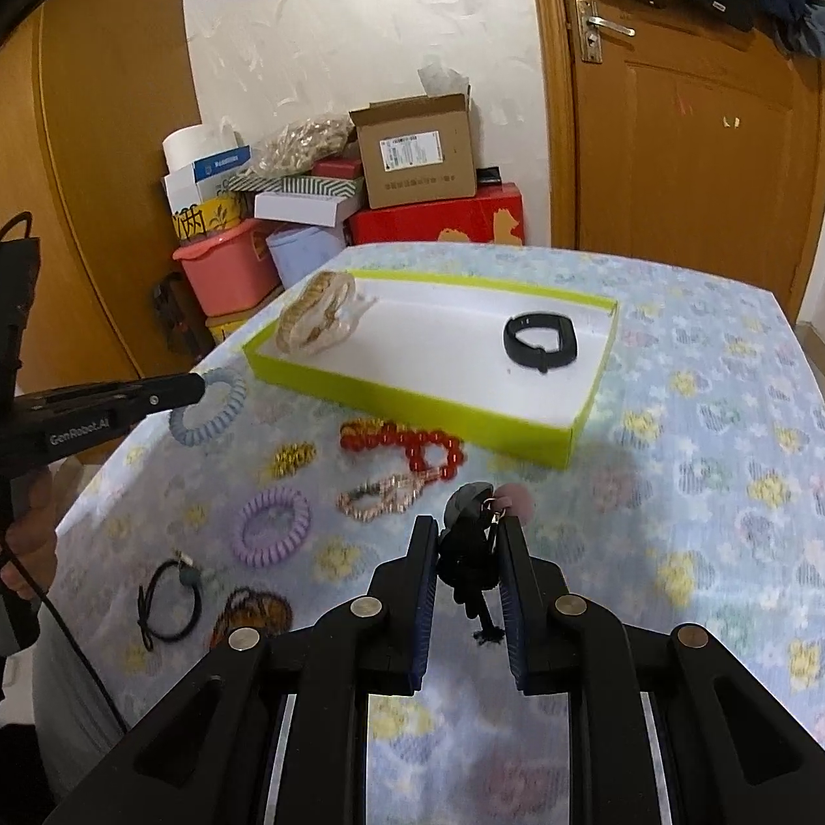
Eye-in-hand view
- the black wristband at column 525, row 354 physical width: 5.4 centimetres
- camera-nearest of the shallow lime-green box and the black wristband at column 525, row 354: the black wristband
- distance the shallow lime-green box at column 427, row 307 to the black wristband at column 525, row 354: 13.5 centimetres
